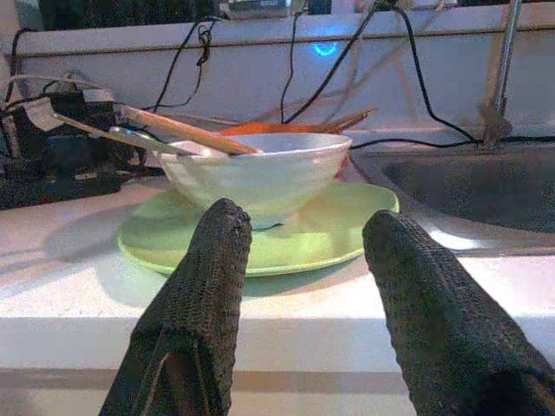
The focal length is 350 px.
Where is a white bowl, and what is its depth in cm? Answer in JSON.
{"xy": [272, 182], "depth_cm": 23.7}
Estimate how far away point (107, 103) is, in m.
0.61
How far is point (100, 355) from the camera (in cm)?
19.2
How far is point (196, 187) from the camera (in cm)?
24.2
